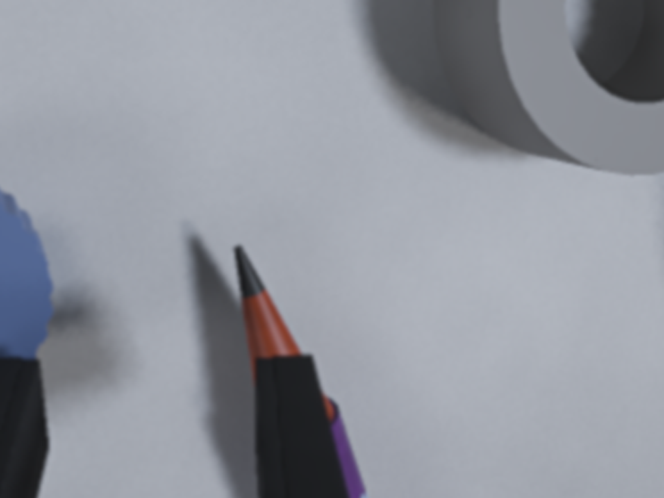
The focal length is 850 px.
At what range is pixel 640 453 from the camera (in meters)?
0.19

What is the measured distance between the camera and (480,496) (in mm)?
173

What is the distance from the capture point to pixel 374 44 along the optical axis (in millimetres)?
142

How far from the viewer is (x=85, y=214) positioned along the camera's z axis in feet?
0.42

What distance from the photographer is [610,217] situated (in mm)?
170

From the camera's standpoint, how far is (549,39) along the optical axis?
13.3 cm

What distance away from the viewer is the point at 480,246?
160mm
